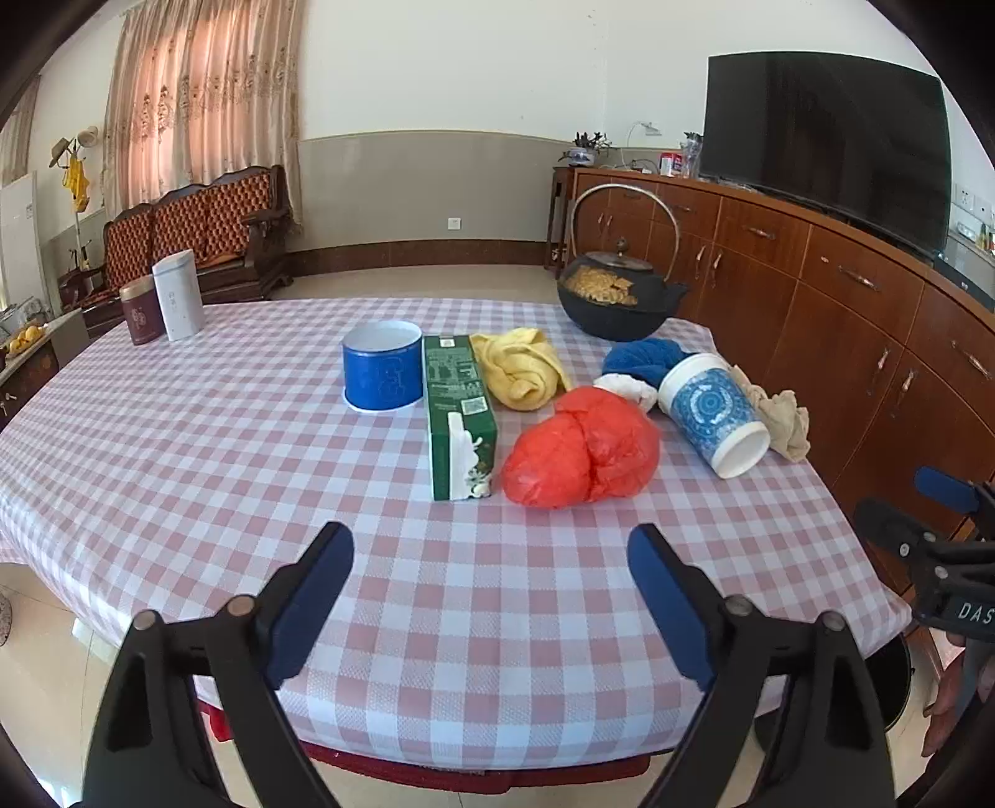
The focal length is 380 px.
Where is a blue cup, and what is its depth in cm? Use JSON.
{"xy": [381, 355], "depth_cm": 28.7}
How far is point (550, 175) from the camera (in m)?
2.22
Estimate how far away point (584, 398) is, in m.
0.24
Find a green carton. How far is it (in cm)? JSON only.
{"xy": [461, 416], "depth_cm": 21.6}
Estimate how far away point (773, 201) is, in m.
0.73
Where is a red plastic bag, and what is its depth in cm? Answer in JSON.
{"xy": [596, 450], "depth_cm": 21.4}
